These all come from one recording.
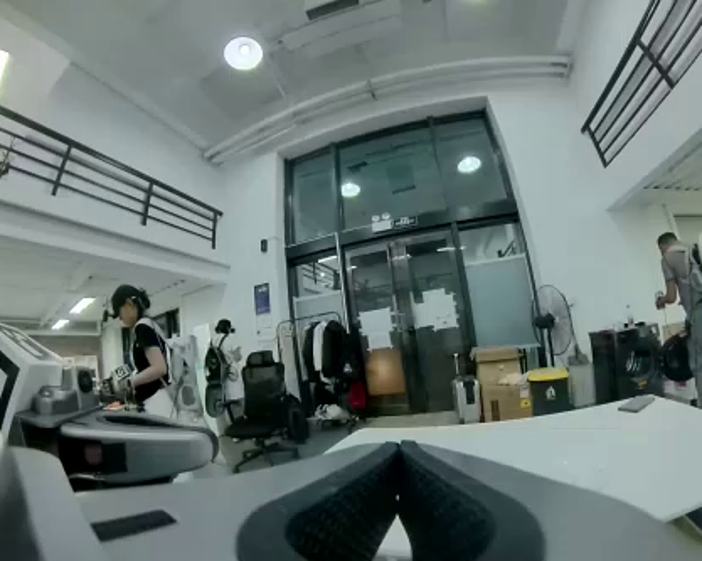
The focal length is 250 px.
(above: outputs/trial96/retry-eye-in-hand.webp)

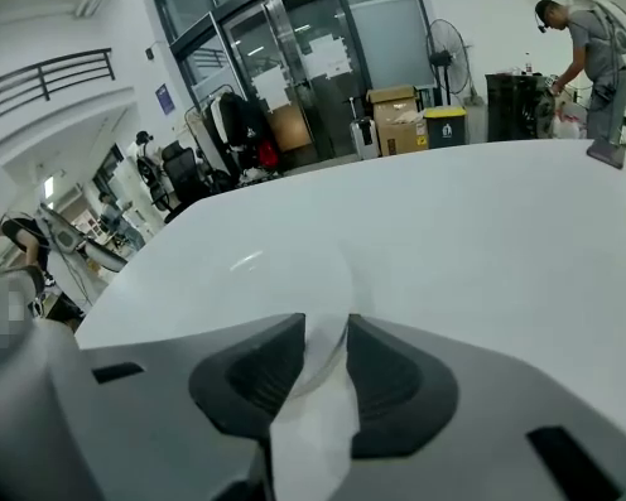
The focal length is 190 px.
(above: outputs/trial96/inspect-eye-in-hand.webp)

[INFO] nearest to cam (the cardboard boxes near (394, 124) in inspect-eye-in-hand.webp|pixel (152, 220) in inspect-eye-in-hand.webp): cardboard boxes near (394, 124) in inspect-eye-in-hand.webp
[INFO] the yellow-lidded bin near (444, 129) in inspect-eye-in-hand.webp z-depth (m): 1.29
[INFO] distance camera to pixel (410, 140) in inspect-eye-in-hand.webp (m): 1.52
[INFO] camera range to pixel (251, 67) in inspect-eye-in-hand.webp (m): 1.84
